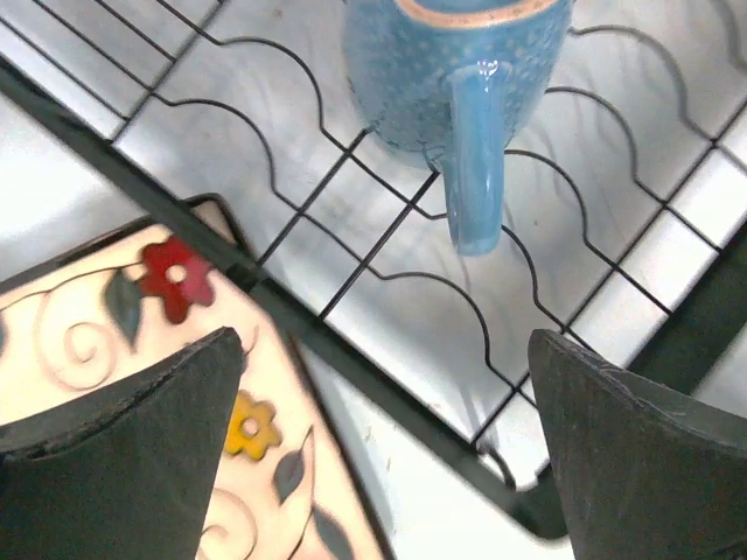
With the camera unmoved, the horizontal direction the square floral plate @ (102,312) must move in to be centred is right.
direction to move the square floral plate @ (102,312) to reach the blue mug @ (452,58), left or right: right
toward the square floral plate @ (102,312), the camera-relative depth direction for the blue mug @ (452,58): farther
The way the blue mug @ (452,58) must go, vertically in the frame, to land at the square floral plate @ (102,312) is down.
